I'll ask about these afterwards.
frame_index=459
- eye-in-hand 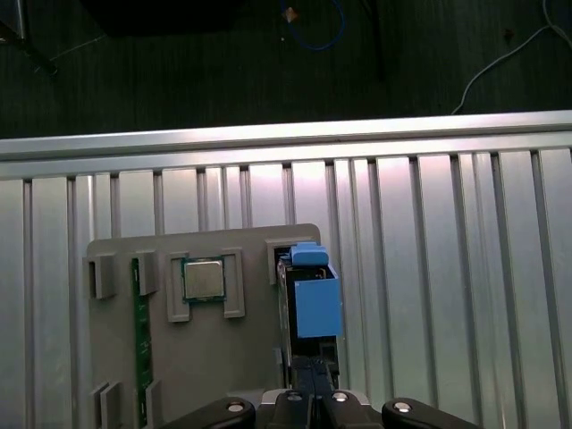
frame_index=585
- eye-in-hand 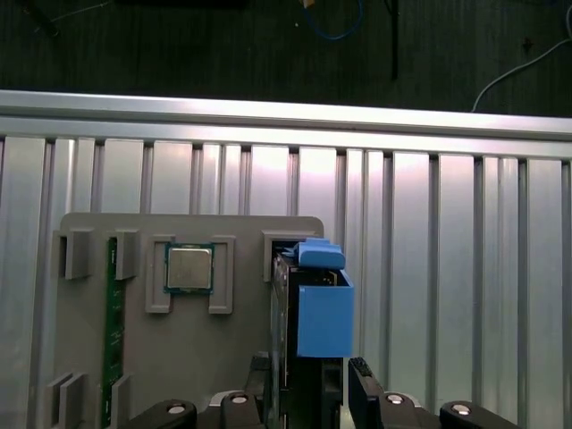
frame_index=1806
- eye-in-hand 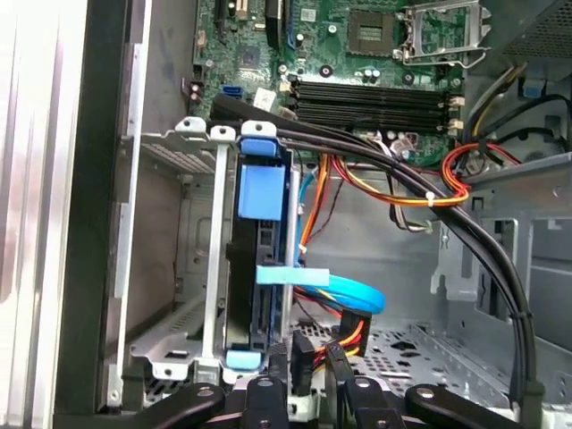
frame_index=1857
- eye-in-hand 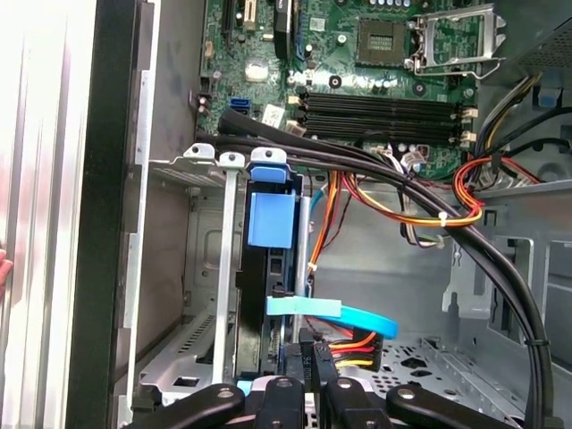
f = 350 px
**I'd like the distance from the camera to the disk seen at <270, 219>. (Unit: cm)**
Roughly 17.5 cm

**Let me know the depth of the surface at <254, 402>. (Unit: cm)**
Roughly 10.7 cm

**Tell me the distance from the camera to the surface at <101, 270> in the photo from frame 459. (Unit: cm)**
Roughly 28.4 cm

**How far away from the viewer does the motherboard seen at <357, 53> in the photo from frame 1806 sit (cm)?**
Roughly 31.9 cm

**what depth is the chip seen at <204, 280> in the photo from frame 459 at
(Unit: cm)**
Roughly 29.6 cm

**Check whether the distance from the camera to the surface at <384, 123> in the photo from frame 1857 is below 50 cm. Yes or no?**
Yes

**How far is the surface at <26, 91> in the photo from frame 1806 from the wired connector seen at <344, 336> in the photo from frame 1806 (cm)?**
Roughly 37.0 cm

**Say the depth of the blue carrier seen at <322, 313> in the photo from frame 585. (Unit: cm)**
Roughly 12.8 cm

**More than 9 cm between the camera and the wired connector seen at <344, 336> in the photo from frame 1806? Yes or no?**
Yes

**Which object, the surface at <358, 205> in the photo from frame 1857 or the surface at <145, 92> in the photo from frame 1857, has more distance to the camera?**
The surface at <358, 205> in the photo from frame 1857

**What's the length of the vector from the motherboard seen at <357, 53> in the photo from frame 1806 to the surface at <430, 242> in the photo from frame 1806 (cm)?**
Roughly 18.8 cm

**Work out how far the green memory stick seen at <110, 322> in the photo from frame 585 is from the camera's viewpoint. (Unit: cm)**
Roughly 25.1 cm

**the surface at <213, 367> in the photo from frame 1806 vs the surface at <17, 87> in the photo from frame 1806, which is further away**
The surface at <17, 87> in the photo from frame 1806

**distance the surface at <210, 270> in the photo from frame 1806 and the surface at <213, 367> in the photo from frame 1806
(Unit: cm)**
Roughly 4.8 cm

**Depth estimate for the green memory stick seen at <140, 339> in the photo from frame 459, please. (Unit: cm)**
Roughly 28.3 cm

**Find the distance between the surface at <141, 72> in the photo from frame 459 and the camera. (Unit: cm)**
Roughly 113.5 cm

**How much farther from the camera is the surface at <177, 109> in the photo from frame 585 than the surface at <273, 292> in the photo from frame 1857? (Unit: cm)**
10.8 cm

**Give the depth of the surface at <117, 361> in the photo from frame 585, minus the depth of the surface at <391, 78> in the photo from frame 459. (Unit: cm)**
-91.3 cm

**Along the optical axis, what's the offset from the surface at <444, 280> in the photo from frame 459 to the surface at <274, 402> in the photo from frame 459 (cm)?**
Roughly -21.2 cm

